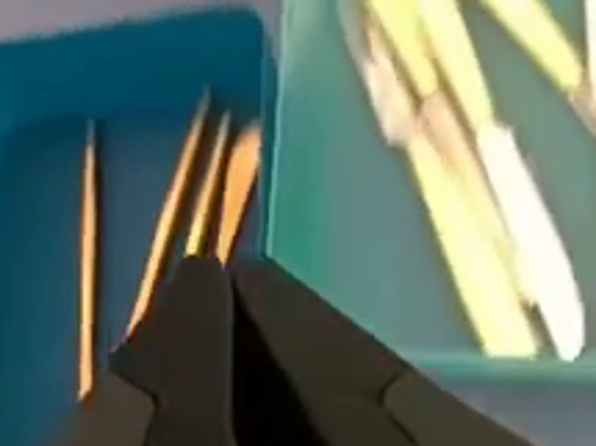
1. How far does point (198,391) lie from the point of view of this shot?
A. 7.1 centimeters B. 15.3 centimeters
A. 7.1 centimeters
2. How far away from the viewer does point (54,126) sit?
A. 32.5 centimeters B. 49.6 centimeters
B. 49.6 centimeters
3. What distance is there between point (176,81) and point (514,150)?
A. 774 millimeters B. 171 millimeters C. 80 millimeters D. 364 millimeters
B. 171 millimeters
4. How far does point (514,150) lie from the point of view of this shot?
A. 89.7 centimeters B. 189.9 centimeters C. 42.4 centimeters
C. 42.4 centimeters
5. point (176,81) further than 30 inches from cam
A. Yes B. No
B. No
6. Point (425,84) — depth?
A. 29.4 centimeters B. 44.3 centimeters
B. 44.3 centimeters
